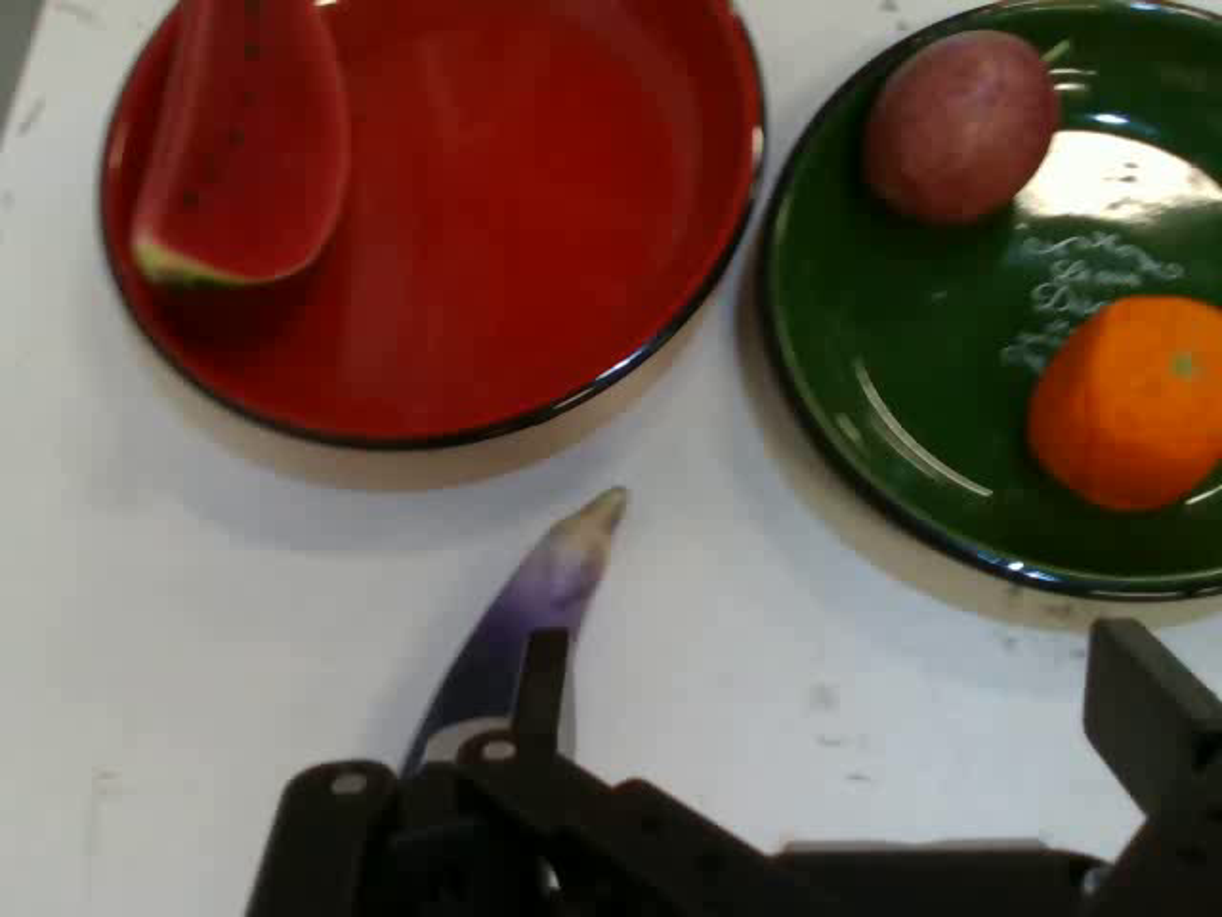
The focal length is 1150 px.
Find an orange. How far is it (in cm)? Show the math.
Pixel: (1127, 405)
Endpoints: (1124, 298), (1124, 509)
Apparent span = 509 − 298 = 211 px
Real span ≈ 6.7 cm
Distance = focal length × real span / apparent span = 1150 × 6.7 / 211 = 36.5 cm
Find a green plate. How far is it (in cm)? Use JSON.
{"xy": [913, 333], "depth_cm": 41.2}
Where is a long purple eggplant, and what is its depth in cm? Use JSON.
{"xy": [554, 583], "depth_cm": 37.3}
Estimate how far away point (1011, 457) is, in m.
0.394
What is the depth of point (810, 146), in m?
0.405
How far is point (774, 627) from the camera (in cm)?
38.5
